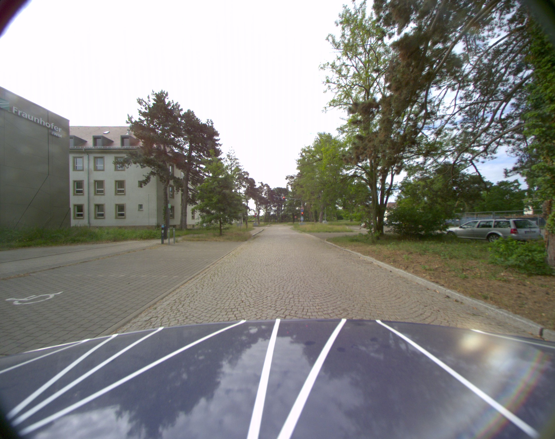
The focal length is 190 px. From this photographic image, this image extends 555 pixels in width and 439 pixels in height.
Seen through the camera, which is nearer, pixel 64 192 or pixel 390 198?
pixel 390 198

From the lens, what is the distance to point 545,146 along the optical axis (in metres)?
3.84

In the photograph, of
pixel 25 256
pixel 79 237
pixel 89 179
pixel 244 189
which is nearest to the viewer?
pixel 25 256

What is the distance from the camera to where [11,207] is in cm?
1286

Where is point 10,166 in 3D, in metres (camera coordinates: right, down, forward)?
(-17.57, -3.62, 12.77)

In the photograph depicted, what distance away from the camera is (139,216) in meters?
28.3

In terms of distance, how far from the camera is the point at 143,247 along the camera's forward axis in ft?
40.4

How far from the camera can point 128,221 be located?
28.3 m

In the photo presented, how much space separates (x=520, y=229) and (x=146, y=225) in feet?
120

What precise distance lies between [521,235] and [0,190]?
98.7 ft

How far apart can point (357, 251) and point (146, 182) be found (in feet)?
93.1

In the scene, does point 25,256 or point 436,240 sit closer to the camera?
point 25,256

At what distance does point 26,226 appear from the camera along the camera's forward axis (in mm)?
13574

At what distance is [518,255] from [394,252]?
134 inches

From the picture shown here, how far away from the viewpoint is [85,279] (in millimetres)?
5935

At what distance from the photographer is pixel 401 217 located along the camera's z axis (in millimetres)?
11649

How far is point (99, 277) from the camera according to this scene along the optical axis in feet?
20.0

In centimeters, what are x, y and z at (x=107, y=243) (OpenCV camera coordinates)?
(-1196, 151, 1360)

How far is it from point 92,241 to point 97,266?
8.57 metres

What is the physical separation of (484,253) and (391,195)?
346 inches

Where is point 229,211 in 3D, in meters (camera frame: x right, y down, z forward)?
(-4.43, -0.88, 17.61)

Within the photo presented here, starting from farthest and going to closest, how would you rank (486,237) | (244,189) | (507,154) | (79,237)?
(244,189) → (79,237) → (486,237) → (507,154)

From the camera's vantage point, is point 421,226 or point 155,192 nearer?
point 421,226
